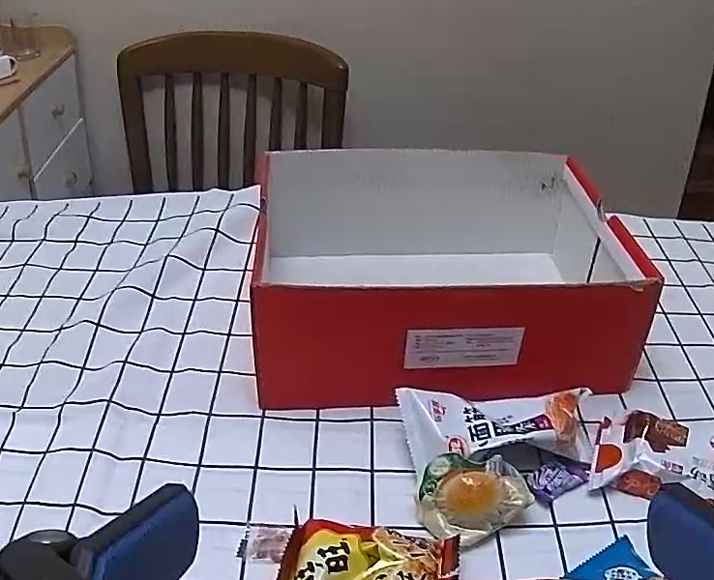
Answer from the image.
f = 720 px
Question: What's the distance to the empty red box @ [451, 342] from the camera position?
Answer: I'd say 480 mm.

Question: is point [333, 166] more distant from the lens than point [703, 423]
(yes/no)
Answer: yes

Question: Need depth of point [208, 259] from the camera.
Answer: 666 mm or so.

Question: Determine the additional camera distance of point [477, 558] over point [324, 558].
Answer: About 59 mm.

